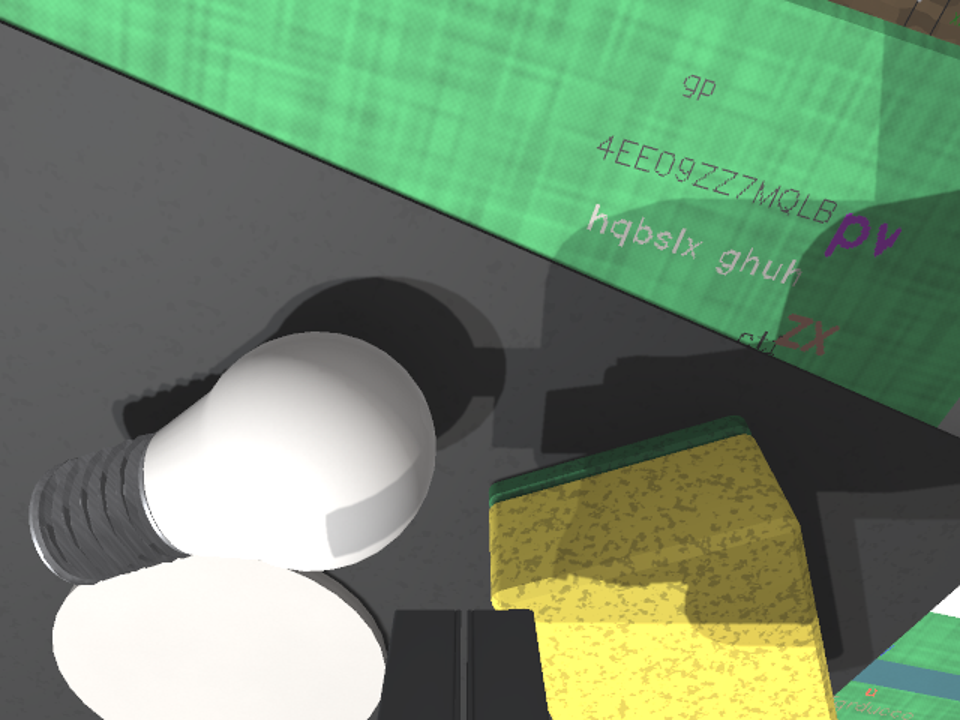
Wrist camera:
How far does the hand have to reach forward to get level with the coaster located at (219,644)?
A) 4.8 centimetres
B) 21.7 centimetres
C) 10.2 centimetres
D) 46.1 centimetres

A

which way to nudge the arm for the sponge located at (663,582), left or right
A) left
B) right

B

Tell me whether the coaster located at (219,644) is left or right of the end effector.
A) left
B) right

A

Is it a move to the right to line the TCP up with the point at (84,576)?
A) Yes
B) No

B

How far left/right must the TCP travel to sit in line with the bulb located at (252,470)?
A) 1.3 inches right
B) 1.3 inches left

B

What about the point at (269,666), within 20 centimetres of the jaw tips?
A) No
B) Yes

B

